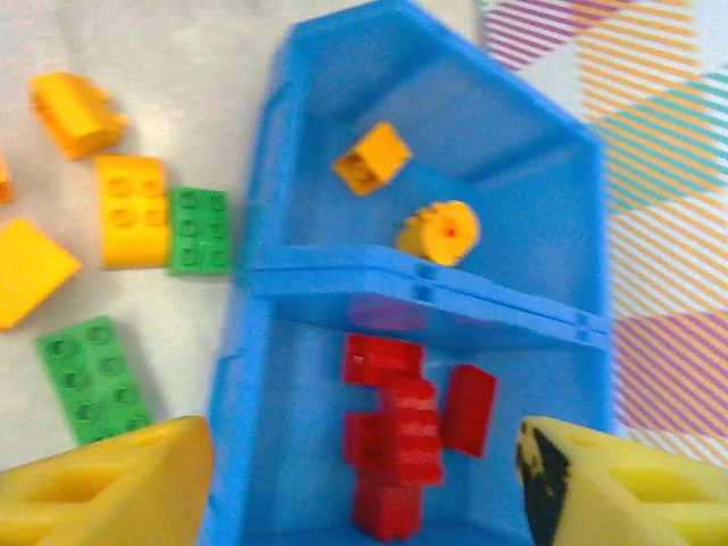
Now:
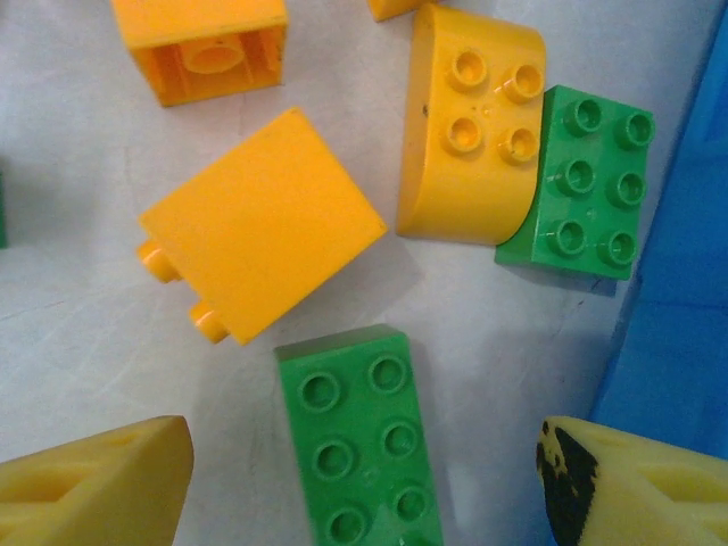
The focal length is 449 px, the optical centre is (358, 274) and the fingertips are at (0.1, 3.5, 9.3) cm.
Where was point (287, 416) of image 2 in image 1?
[42, 361]
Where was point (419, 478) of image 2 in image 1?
[126, 383]
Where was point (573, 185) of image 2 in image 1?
[186, 231]
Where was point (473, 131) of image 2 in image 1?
[125, 214]
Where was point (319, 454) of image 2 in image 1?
[64, 378]
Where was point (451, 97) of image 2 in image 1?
[110, 199]
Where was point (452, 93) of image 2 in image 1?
[111, 198]
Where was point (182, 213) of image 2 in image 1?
out of view
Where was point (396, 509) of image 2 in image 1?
[114, 398]
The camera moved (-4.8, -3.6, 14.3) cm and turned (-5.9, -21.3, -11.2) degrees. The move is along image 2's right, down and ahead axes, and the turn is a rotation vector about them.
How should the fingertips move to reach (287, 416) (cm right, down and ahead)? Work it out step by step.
In image 1: (42, 361)
Lens distortion: small
With the camera's turn undone = (42, 361) rotated by (5.9, 21.3, 11.2) degrees = (244, 266)
Shift in y = 266 − 416 = -150 px
Pixels from centre = 266 − 274 = -8 px
Depth = (focal length × move down − pixels from centre × move ahead) / shift = (449 × (-3.6) − (-8) × 14.3) / (-150) = (-1616.4 − (-114.4)) / (-150) = -1502 / (-150) = 10.0 cm
Right of the camera = (x − centre x) × depth / focal length = (287 − 358) × 10.0 / 449 = -1.6 cm
Down from the camera = (y − centre y) × depth / focal length = (416 − 274) × 10.0 / 449 = 3.2 cm
From the fingertips = (right, down, depth) − fingertips = (-1.6, 3.2, 10.0) − (0.1, 3.5, 9.3) = (-1.7, -0.3, 0.7) cm
Between the fingers? maybe
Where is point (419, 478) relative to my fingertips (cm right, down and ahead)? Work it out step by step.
In image 1: (126, 383)
Lens distortion: small
With the camera's turn undone = (126, 383) rotated by (5.9, 21.3, 11.2) degrees = (302, 300)
Shift in y = 300 − 478 = -178 px
Pixels from centre = 300 − 274 = 26 px
Depth = (focal length × move down − pixels from centre × move ahead) / shift = (449 × (-3.6) − 26 × 14.3) / (-178) = (-1616.4 − 371.8) / (-178) = -1988.2 / (-178) = 11.2 cm
Right of the camera = (x − centre x) × depth / focal length = (419 − 358) × 11.2 / 449 = 1.5 cm
Down from the camera = (y − centre y) × depth / focal length = (478 − 274) × 11.2 / 449 = 5.1 cm
From the fingertips = (right, down, depth) − fingertips = (1.5, 5.1, 11.2) − (0.1, 3.5, 9.3) = (1.4, 1.6, 1.9) cm
Between the fingers? no
